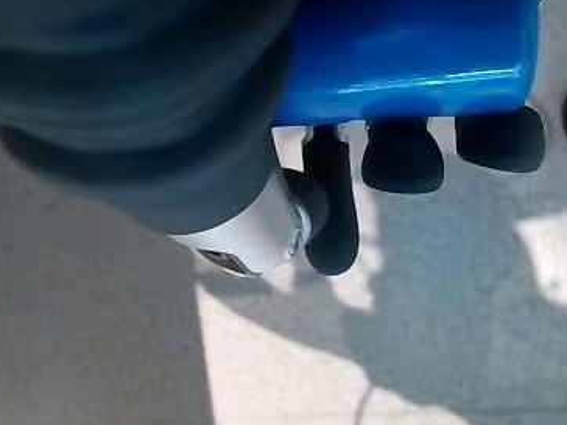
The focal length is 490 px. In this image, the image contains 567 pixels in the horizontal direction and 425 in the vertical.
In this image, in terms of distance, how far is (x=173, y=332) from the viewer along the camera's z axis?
46.2 cm

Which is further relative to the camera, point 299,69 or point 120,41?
point 299,69

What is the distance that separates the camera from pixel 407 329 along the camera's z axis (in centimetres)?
41.6

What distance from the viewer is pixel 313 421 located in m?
0.441

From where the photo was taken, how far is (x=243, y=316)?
44.6 centimetres

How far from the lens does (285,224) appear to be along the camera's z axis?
0.102 m

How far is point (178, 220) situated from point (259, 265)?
1.21 inches

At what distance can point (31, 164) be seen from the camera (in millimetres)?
71

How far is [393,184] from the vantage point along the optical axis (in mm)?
125

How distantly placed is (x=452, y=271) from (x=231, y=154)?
372mm

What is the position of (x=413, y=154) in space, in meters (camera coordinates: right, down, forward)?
(0.033, -0.015, 0.122)

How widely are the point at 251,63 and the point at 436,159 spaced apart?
0.077 m

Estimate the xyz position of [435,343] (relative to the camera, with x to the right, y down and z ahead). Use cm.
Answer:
(13.0, 11.2, 41.0)

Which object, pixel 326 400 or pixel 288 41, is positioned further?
pixel 326 400

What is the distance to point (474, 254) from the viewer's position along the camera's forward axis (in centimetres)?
39.9

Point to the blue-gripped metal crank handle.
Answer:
[410,36]

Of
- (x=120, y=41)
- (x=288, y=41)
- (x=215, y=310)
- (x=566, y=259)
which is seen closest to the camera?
(x=120, y=41)

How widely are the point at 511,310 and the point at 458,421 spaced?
0.345 ft
